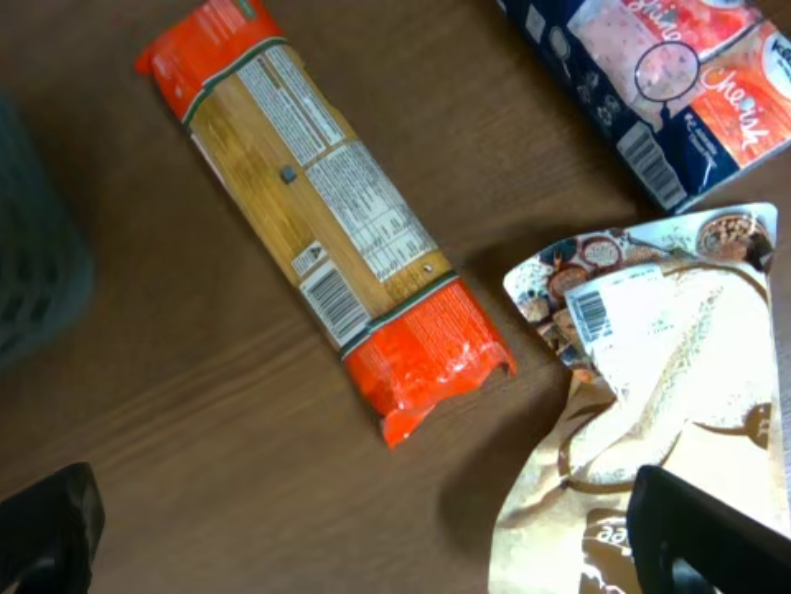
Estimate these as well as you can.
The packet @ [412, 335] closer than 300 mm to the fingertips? Yes
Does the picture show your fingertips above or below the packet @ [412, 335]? Below
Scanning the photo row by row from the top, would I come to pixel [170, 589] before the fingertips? No
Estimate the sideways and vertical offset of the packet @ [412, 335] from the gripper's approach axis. 24 mm right / 71 mm down
